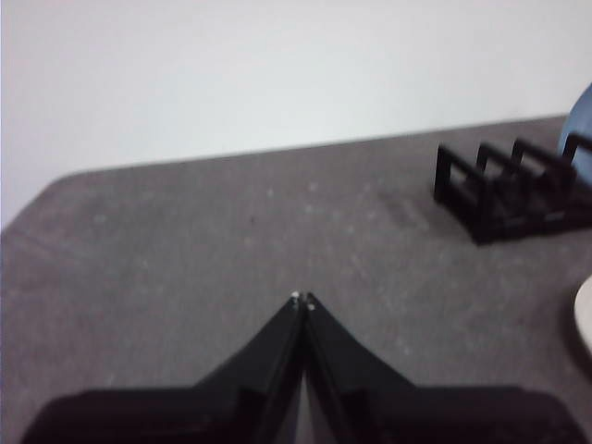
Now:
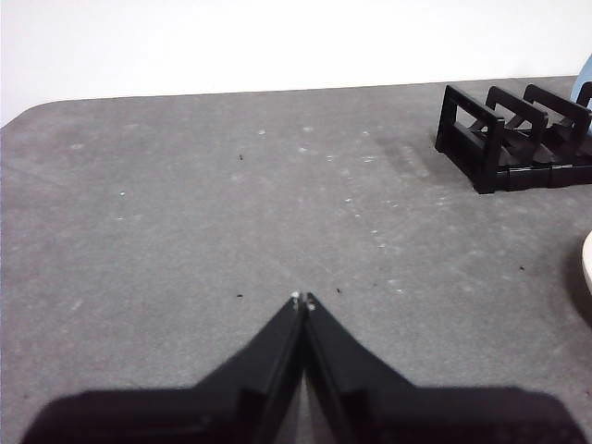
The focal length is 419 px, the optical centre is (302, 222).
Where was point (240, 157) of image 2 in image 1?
[252, 220]
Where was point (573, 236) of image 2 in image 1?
[568, 286]
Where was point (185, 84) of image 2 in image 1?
[197, 149]
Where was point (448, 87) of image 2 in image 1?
[440, 147]
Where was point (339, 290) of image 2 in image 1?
hidden
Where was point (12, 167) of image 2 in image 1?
[42, 243]
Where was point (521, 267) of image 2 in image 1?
[520, 321]
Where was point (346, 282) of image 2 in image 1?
hidden
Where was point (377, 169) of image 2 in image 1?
[380, 225]
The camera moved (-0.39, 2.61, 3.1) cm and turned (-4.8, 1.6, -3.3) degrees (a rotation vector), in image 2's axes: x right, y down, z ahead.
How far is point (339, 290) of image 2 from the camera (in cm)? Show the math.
In image 1: hidden, so can't triangulate
Depth ~ 30.8 cm
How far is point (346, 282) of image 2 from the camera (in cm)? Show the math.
In image 1: hidden, so can't triangulate
Depth ~ 31.5 cm
